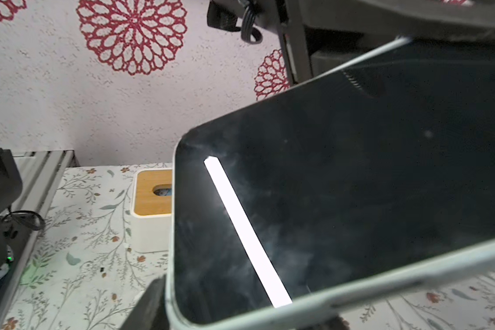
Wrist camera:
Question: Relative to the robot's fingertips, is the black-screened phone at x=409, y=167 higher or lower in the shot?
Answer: Higher.

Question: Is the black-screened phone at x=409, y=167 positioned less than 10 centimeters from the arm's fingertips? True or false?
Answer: True.

